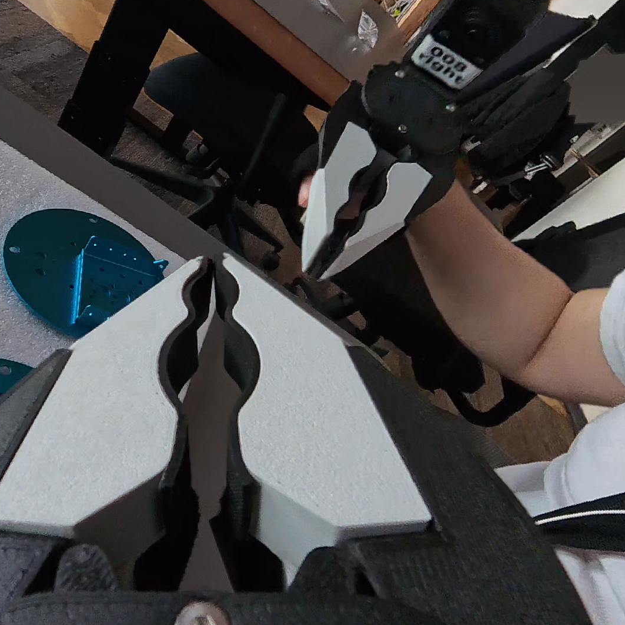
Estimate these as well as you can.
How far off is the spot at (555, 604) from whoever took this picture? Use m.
0.064 metres

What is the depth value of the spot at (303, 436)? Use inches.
3.1 inches

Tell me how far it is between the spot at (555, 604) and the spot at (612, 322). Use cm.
38.4 centimetres

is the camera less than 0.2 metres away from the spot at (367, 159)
No

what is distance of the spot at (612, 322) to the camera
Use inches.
15.8 inches

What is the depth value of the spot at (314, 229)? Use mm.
285 millimetres

